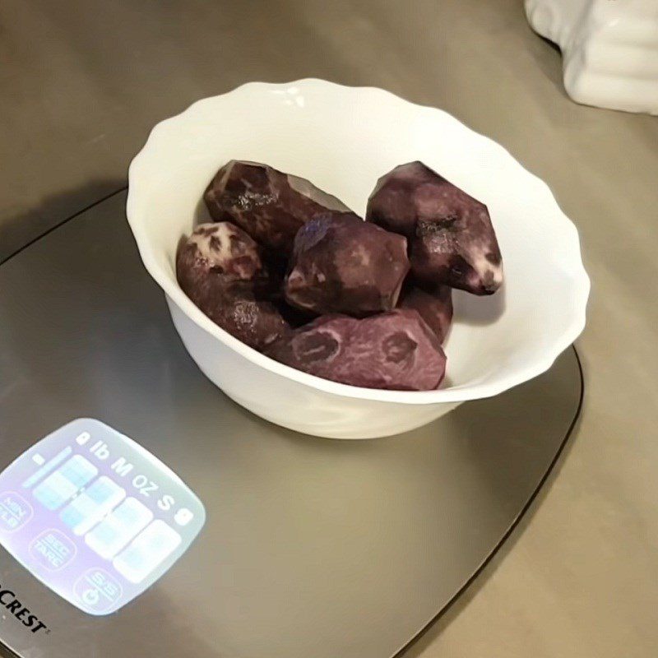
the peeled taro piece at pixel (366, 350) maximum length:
0.062 meters
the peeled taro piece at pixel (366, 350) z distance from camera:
0.470 meters
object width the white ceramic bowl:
0.186 meters
